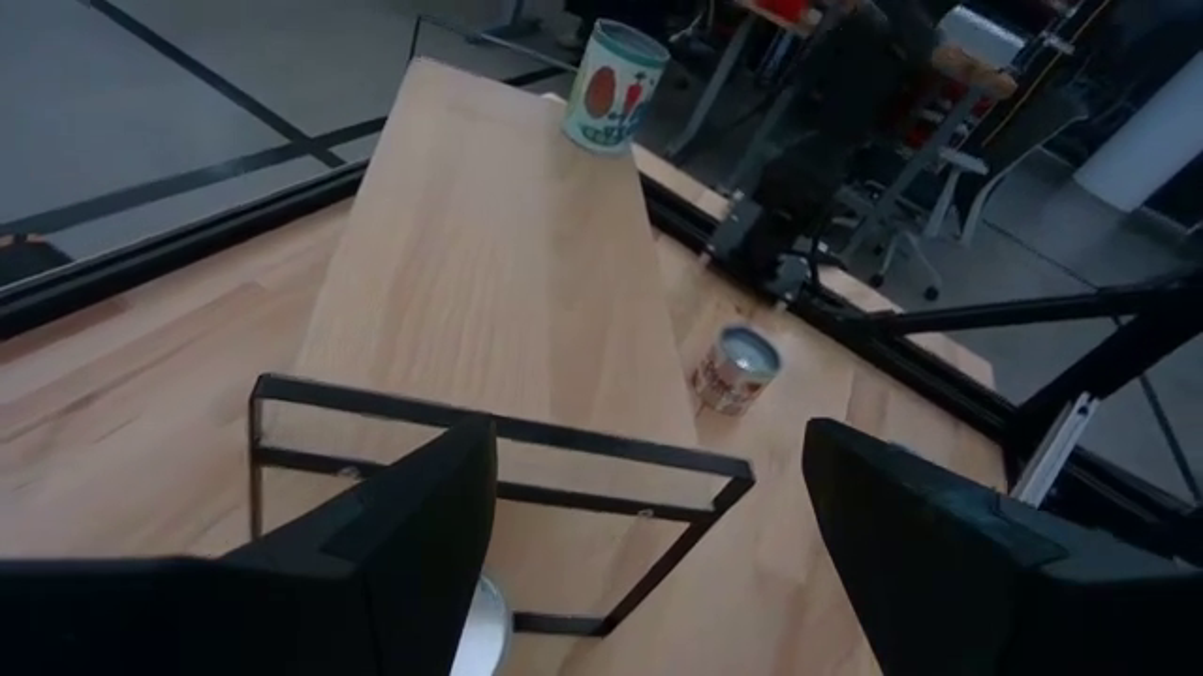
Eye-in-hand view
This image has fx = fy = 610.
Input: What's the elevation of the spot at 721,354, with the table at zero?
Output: 44 mm.
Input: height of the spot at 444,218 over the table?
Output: 144 mm.
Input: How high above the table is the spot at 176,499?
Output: 0 mm.
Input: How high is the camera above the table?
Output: 373 mm.
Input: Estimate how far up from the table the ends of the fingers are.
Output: 293 mm.
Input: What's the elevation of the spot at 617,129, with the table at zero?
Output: 168 mm.
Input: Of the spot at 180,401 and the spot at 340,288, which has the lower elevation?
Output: The spot at 180,401.
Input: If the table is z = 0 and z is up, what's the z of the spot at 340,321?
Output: 147 mm.
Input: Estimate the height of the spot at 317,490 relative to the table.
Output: 121 mm.
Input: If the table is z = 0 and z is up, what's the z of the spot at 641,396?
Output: 148 mm.
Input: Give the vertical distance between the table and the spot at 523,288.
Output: 146 mm.
